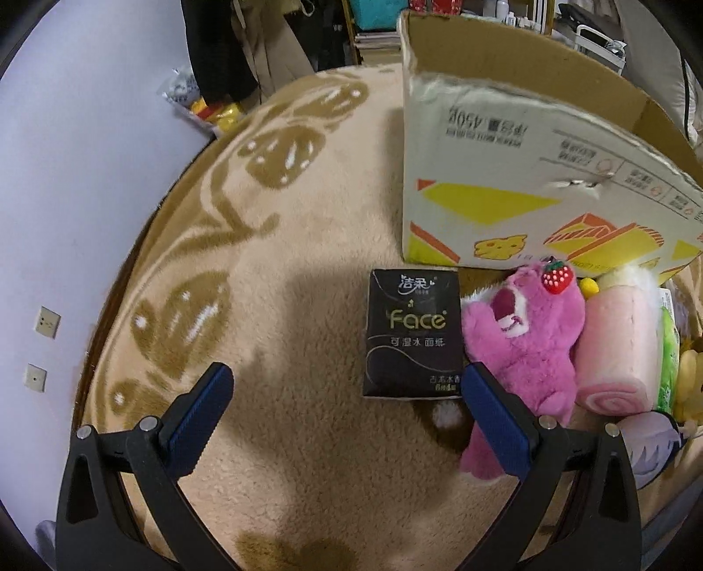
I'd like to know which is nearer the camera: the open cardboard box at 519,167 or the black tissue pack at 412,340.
The open cardboard box is the nearer one.

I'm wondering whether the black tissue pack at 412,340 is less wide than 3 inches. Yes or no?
yes

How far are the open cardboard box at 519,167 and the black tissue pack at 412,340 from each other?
Looks like 8.6 centimetres.

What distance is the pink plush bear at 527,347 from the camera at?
The depth is 10.1 centimetres.

